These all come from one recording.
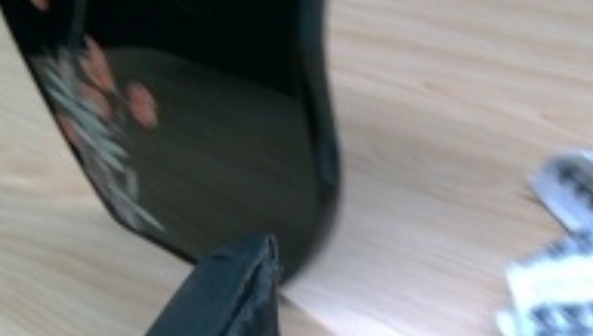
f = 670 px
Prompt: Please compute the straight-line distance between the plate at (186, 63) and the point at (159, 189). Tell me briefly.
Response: Roughly 79 mm.

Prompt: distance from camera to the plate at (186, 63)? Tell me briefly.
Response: I'd estimate 236 mm.

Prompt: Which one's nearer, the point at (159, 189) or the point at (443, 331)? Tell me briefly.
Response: The point at (443, 331) is nearer.

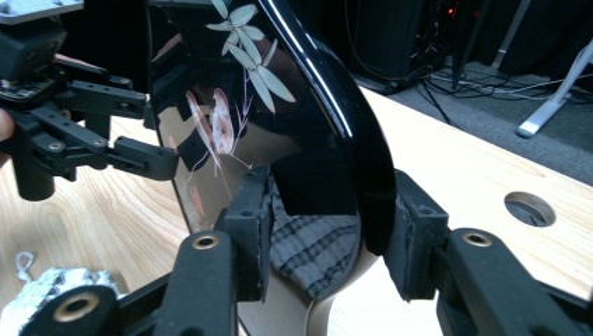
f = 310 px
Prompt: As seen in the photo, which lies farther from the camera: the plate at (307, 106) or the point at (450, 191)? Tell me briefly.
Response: That's the point at (450, 191).

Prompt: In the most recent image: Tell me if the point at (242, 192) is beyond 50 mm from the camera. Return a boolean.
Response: True

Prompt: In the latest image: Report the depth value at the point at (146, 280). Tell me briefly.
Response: Estimated at 286 mm.

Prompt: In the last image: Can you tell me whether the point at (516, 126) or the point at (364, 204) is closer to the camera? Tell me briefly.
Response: Closer: the point at (364, 204)

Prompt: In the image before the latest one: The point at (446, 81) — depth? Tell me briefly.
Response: Roughly 396 mm from the viewpoint.

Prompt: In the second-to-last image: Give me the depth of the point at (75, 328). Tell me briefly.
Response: 302 mm from the camera.

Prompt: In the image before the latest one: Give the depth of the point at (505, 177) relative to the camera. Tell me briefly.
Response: The camera is 320 mm from the point at (505, 177).

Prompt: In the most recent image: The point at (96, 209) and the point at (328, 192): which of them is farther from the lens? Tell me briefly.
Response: That would be the point at (96, 209).

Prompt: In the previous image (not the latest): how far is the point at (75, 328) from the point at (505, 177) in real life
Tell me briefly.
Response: approx 209 mm

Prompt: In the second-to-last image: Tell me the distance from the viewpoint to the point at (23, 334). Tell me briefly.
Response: 306 mm or so.

